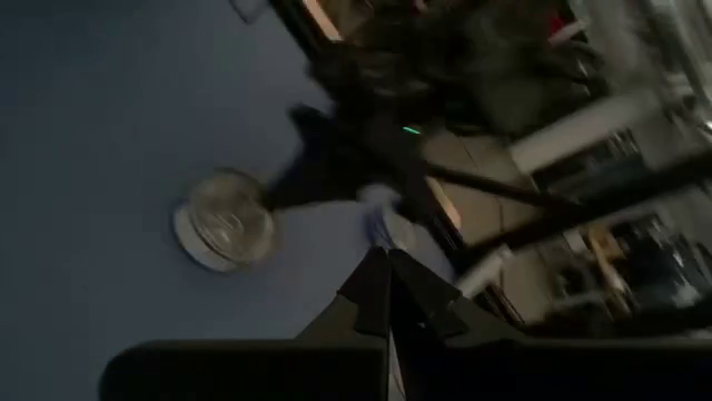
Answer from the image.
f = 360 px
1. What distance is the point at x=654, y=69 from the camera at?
402.9 centimeters.
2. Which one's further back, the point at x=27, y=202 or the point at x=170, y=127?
The point at x=170, y=127.
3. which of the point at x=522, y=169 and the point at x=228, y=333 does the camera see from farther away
The point at x=522, y=169.
